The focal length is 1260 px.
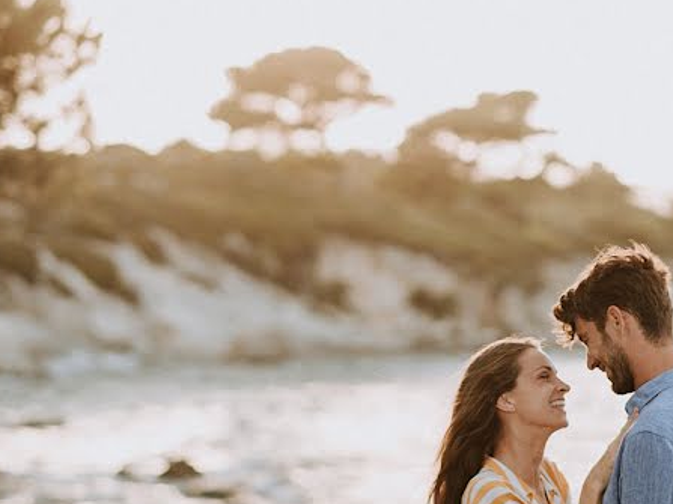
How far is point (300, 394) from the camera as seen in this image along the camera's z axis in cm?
3880

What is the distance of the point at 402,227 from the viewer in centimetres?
6641

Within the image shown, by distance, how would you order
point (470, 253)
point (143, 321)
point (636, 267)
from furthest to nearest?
point (470, 253) > point (143, 321) > point (636, 267)

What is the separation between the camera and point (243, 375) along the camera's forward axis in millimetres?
43490

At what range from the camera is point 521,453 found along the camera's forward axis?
4.75 metres

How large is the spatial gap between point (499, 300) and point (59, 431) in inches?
1596

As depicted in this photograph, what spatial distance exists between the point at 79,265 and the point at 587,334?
42.1 metres

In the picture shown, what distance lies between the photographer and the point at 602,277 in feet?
14.5

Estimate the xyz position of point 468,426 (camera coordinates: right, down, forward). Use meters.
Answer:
(0.51, 0.67, 4.81)

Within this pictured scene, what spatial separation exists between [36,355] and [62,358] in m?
0.98

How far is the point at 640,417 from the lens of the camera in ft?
13.9

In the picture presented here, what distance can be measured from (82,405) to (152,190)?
104ft

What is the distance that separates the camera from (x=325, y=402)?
37.2 m

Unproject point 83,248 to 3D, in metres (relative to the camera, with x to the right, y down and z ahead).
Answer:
(-9.07, -0.08, 46.96)

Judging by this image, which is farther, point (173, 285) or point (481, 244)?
point (481, 244)

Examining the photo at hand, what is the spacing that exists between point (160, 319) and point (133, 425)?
18012 mm

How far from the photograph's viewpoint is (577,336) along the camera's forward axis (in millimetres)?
4614

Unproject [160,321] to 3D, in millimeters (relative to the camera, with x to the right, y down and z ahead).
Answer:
(-6414, 2558, 47299)

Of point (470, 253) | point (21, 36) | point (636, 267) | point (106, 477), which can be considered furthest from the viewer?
point (470, 253)

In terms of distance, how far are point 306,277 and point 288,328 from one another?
4938 millimetres

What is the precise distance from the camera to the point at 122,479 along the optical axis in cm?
2209

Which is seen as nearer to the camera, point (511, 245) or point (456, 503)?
point (456, 503)

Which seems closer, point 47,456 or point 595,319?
point 595,319
